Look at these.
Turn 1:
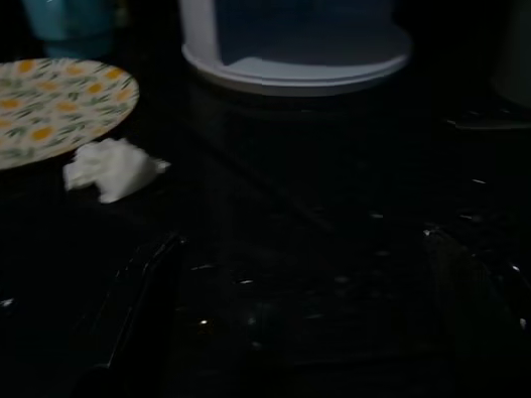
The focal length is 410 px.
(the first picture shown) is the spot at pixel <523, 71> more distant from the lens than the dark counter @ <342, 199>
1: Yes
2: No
1
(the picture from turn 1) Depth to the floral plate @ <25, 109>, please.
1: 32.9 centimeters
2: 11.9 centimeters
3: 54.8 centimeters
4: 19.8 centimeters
1
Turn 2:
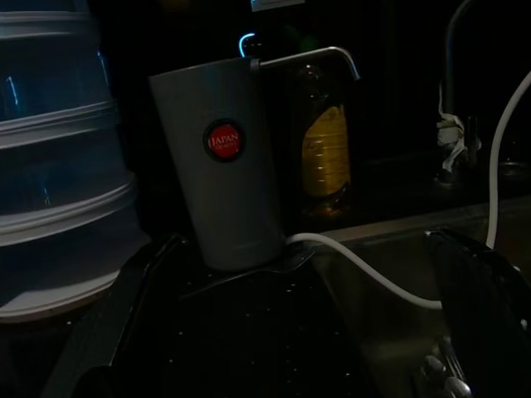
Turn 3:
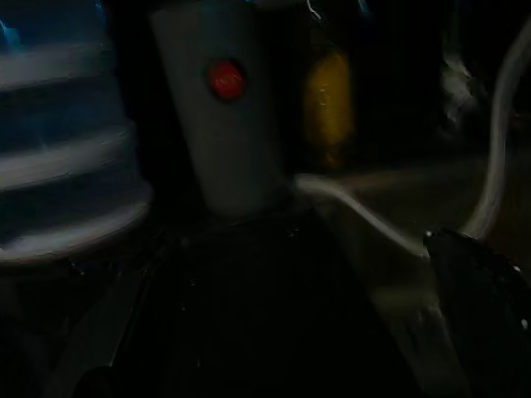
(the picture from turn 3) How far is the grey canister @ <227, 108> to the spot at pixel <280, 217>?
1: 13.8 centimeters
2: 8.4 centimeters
1
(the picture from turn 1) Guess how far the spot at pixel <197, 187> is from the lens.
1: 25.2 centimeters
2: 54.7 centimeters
1
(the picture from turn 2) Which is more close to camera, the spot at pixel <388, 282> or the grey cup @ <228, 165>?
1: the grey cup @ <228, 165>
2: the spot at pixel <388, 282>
1
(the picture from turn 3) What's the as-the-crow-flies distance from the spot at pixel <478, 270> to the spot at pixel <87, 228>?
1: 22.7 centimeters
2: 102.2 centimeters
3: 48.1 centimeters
3
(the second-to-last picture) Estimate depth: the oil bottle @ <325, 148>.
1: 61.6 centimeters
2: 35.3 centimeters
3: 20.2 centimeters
1
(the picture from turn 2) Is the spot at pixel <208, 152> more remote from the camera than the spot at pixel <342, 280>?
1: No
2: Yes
1
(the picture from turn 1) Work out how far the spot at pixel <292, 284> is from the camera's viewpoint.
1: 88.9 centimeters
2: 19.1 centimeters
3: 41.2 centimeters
2
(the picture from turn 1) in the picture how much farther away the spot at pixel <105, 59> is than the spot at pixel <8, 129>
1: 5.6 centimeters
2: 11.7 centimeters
2
